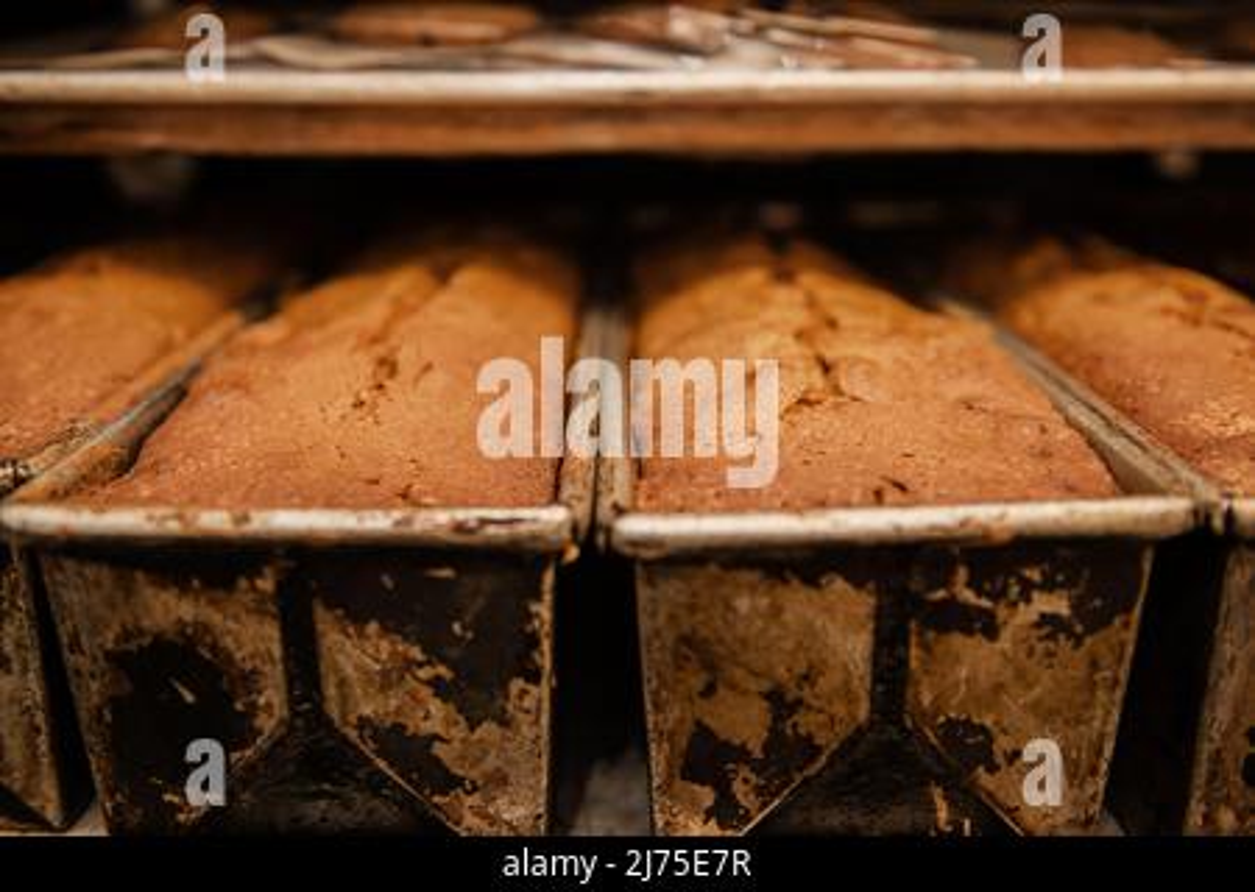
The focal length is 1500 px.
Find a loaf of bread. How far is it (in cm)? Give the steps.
Location: (366, 388)
Edge pixels: (93, 500), (573, 294)
Size in pixels = sqrt((573 - 93)^2 + (500 - 294)^2) = 522 px
Physical size ≈ 12.3 cm
Distance = focal length * physical size / size in pixels = 1500 * 12.3 / 522 = 35.3 cm
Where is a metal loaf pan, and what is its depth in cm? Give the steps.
Location: (893, 653)
Edge pixels: (648, 692), (1139, 614)
Size in pixels = sqrt((1139 - 648)^2 + (692 - 614)^2) = 497 px
Physical size ≈ 10.3 cm
Distance = focal length * physical size / size in pixels = 1500 * 10.3 / 497 = 31.1 cm
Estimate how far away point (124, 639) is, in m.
0.309
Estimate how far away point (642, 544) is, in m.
0.295
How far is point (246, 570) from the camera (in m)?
0.302
